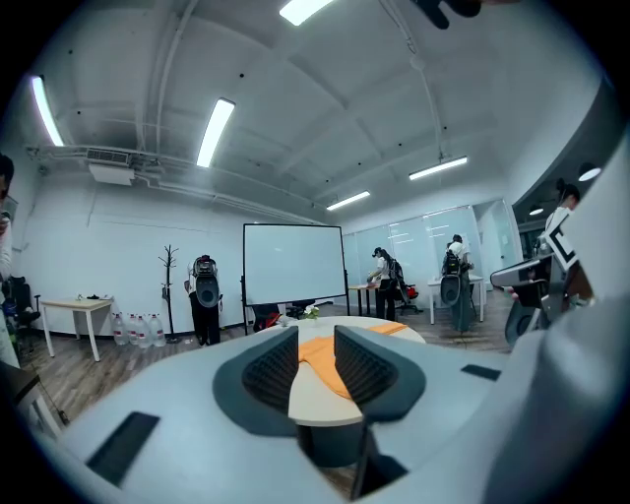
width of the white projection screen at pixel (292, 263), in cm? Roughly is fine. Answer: 118 centimeters.
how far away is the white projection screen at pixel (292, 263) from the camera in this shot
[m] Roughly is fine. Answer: 1.66 meters.
